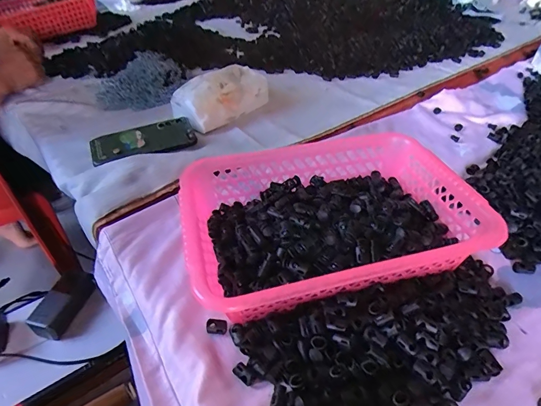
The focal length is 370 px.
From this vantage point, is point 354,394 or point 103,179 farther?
point 103,179

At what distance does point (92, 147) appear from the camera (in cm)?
58.3

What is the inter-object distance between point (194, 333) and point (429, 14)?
41.17 inches

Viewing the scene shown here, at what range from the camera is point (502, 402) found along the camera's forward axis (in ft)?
1.004

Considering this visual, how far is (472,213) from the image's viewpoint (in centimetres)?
39.5

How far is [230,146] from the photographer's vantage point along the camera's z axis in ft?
2.003

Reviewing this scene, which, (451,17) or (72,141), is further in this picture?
(451,17)

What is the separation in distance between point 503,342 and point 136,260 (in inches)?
15.09

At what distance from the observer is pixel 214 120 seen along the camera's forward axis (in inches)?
25.13

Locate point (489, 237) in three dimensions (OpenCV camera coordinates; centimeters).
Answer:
(20.9, 3.3, 35.6)

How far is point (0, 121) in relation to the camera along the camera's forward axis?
2.299 ft

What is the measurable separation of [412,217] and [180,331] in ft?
0.897

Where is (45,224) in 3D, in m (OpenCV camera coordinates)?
(-0.536, 0.052, 0.890)

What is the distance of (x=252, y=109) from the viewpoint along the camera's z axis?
0.685m

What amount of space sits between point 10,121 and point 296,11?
79.1 cm

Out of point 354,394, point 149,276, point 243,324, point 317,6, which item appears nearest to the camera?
point 354,394

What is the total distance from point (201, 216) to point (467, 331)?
11.30 inches

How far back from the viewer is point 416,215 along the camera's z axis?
1.399ft

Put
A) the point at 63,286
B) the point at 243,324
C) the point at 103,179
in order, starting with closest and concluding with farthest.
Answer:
the point at 243,324
the point at 103,179
the point at 63,286

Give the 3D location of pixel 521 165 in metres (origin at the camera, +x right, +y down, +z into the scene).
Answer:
(0.339, -0.051, 0.505)

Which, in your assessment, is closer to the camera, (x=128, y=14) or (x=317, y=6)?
(x=317, y=6)

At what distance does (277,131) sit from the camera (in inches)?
24.84

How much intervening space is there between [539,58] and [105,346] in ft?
3.664
